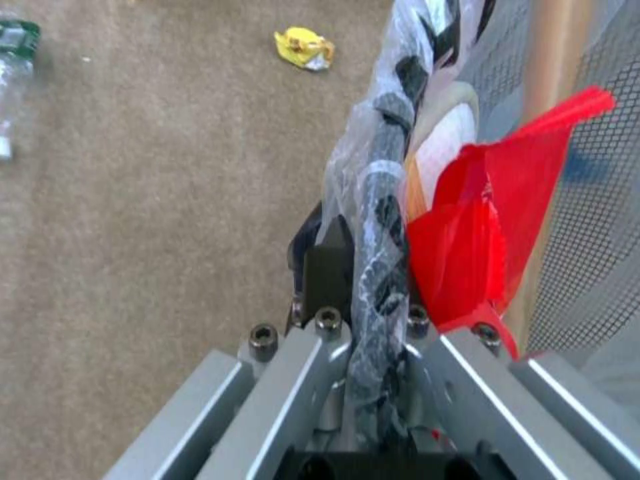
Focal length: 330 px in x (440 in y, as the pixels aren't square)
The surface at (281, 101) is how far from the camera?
55 centimeters, roughly.

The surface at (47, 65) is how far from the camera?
47 centimeters, roughly.

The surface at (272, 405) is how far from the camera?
7 centimeters, roughly.

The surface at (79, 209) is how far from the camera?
43 centimeters, roughly.

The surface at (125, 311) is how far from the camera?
41 centimeters, roughly.

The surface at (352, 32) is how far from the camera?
63 centimeters, roughly.

